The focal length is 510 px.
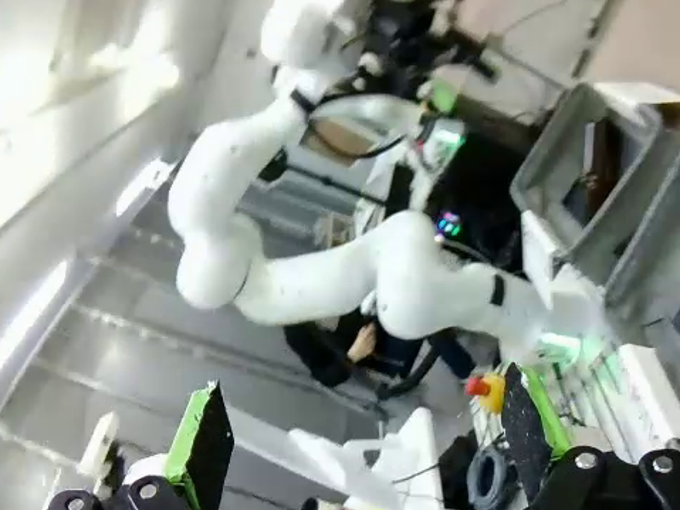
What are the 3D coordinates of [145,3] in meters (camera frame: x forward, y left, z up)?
(2.925, 1.253, 1.628)

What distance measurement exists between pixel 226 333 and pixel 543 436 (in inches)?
146.04

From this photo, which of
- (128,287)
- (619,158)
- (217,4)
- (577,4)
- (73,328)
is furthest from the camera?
(217,4)

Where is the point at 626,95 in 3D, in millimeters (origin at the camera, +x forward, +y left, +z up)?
(604, -385, 217)

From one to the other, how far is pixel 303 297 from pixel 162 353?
2.71 metres

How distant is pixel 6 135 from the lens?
6.495ft

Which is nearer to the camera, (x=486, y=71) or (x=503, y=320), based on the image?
(x=486, y=71)

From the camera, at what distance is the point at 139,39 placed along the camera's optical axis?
3078mm

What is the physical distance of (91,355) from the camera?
2.91 m

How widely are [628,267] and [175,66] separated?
4.20 metres

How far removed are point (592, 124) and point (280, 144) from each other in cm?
48.8

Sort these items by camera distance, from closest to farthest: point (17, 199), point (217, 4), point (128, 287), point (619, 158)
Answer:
point (619, 158) < point (17, 199) < point (128, 287) < point (217, 4)

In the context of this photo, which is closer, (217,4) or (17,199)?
(17,199)

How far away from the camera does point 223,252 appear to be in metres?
0.80

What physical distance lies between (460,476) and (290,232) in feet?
13.62

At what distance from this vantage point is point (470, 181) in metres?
1.93

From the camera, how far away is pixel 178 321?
351.8 cm

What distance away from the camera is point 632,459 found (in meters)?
0.63

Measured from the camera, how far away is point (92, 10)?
7.618 ft

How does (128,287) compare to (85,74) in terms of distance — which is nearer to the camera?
(85,74)

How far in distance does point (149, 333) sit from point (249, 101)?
120.02 inches

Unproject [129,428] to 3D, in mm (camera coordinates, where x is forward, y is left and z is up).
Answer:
(2671, 1194, -976)

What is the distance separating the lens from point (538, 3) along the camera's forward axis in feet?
5.72
